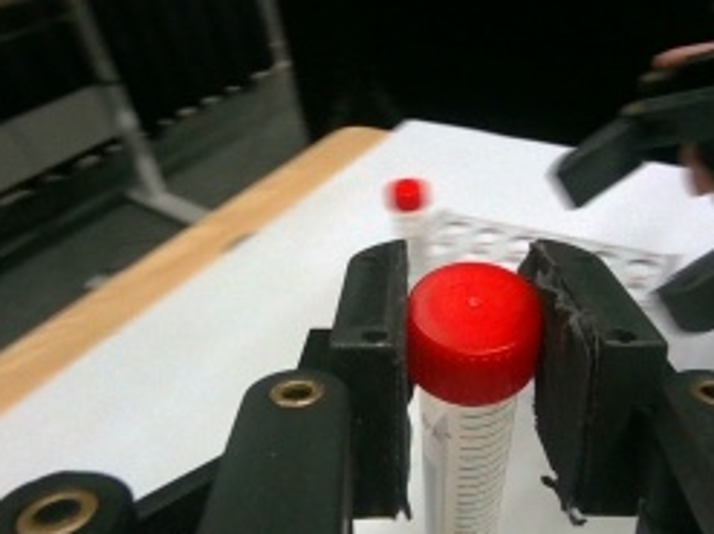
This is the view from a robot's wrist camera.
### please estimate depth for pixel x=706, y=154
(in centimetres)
25.3 centimetres

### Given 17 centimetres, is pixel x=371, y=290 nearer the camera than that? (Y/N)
Y

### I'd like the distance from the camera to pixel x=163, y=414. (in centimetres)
42.0 centimetres

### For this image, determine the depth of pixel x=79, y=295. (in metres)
1.673 metres

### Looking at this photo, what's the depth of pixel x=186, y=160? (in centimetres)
221.7 centimetres

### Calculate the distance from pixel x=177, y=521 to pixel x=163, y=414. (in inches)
14.7 inches

